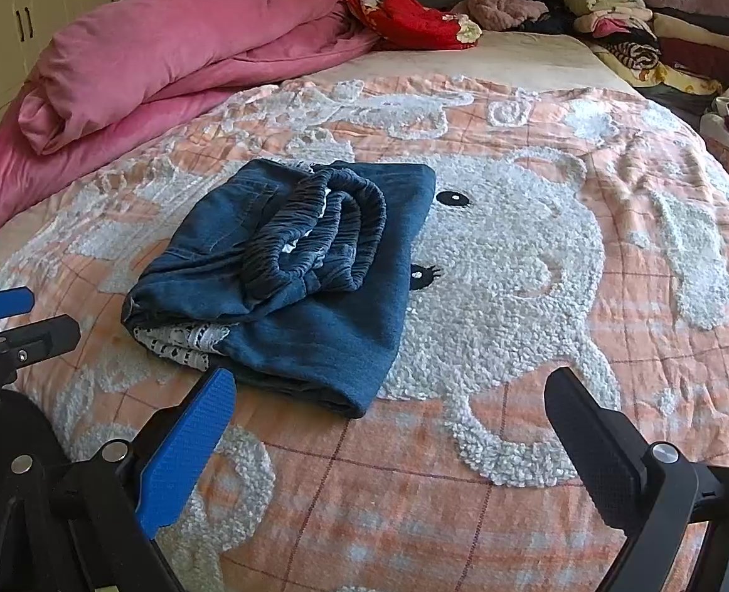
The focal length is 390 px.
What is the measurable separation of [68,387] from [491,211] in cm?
39.7

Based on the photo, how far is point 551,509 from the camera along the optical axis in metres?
0.150

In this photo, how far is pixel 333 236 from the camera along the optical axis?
24.2 centimetres

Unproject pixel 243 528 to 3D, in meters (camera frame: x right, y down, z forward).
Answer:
(-0.065, 0.124, 0.170)

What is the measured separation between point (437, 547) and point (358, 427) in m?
0.077

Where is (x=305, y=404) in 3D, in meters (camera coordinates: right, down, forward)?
(-0.034, 0.062, 0.213)

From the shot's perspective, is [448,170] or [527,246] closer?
[527,246]

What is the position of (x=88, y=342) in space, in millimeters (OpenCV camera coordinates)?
(-236, 44, 266)

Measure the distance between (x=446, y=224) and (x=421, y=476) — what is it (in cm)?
20.4

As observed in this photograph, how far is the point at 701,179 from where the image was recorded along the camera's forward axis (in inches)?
11.98

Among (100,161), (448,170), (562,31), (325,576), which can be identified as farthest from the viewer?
(562,31)

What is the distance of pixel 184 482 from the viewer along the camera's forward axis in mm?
79

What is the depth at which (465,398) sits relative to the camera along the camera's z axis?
0.199m

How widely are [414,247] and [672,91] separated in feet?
5.195

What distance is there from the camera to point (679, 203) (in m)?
0.281

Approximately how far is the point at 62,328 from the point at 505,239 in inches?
11.66

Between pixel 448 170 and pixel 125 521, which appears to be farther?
pixel 448 170

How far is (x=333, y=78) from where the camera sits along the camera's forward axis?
77.6cm

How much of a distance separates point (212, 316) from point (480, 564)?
0.628 ft

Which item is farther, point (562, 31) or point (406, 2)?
point (562, 31)

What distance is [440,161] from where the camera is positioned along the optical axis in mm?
391

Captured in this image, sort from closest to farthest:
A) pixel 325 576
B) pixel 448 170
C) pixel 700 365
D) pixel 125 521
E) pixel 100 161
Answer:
pixel 125 521, pixel 325 576, pixel 700 365, pixel 448 170, pixel 100 161

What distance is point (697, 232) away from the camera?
0.818 ft
